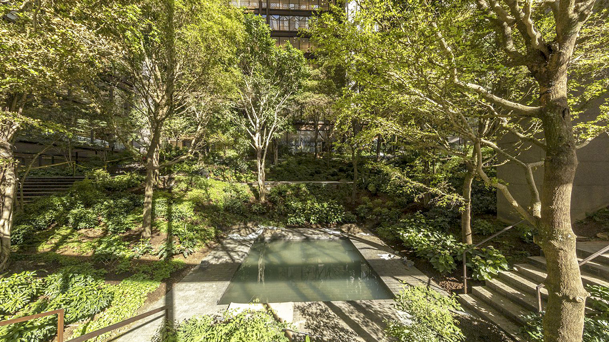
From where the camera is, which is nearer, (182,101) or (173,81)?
(173,81)

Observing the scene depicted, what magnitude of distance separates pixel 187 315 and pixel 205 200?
24.9 feet

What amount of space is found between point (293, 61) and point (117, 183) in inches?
483

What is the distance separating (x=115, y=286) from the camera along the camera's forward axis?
5.05 metres

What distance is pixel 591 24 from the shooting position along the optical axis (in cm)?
538

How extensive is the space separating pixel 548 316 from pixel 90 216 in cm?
1320

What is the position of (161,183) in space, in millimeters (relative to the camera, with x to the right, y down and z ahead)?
(-8829, 781, 12430)

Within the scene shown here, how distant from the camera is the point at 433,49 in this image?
10.3ft

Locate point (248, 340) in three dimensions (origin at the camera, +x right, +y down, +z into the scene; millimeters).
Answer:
(-763, 2308, 2748)

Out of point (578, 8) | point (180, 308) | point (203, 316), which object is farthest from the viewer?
point (180, 308)

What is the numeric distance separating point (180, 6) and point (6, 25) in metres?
3.85

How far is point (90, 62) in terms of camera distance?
20.4 feet

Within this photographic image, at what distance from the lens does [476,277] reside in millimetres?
5090

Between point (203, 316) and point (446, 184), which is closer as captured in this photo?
point (203, 316)

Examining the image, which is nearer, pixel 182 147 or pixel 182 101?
pixel 182 101

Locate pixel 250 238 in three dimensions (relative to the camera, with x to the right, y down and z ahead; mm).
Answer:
(-2483, 3153, 9359)

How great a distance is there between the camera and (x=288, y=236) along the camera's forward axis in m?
9.66

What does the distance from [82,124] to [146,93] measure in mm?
5812

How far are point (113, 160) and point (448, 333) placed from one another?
18.2 meters

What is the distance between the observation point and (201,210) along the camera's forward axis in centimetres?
1049

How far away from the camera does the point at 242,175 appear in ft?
50.8

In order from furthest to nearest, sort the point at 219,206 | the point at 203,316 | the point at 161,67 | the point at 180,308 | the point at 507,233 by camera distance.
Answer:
1. the point at 219,206
2. the point at 161,67
3. the point at 507,233
4. the point at 180,308
5. the point at 203,316

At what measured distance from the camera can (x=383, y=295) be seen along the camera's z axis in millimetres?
5289
